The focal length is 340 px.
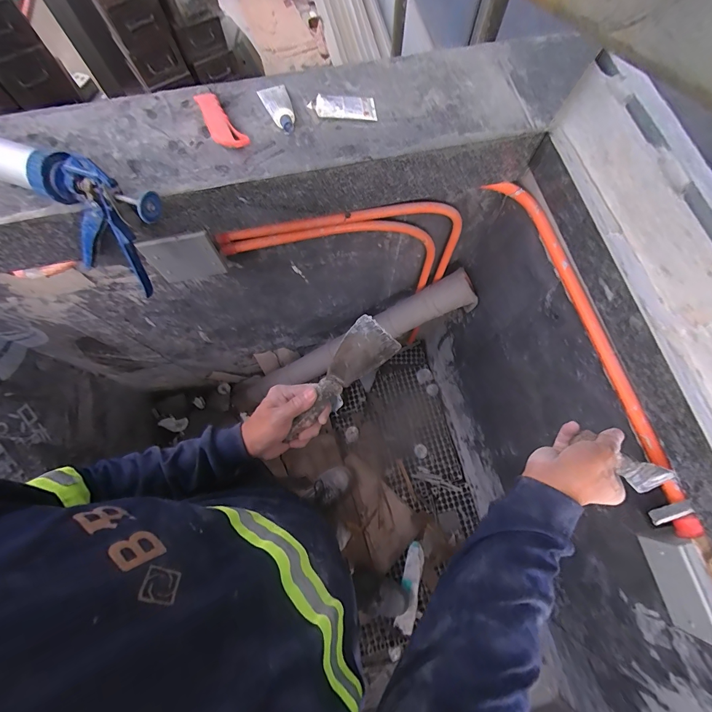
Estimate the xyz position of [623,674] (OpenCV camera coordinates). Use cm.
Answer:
(54.4, 64.9, 69.6)

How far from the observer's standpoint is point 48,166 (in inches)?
17.04

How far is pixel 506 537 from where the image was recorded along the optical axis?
33.2cm

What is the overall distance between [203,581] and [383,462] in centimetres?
135.0

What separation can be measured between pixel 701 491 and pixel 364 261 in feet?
2.47

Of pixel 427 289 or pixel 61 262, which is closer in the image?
pixel 61 262

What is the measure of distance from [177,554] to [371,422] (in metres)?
1.38

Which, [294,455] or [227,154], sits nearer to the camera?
[227,154]

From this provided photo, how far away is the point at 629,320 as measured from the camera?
18.17 inches

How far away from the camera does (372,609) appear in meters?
1.19

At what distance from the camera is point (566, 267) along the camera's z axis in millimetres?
577

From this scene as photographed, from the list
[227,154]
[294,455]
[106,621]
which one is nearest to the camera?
[106,621]

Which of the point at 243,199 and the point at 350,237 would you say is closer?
the point at 243,199

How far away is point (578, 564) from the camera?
744mm

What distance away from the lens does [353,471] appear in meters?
1.48

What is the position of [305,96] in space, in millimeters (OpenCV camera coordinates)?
(-86, -446, 588)

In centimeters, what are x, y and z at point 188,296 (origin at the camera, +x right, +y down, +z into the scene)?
(-41.7, -14.9, 85.1)

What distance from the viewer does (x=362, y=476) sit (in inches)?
58.44

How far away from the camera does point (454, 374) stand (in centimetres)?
135.2

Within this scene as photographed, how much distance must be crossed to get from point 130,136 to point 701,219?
88.5 cm

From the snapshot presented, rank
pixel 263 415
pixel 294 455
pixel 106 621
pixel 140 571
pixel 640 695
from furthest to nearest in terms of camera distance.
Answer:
pixel 294 455, pixel 640 695, pixel 263 415, pixel 140 571, pixel 106 621

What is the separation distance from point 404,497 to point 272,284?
1.04m

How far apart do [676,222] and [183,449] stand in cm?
77.1
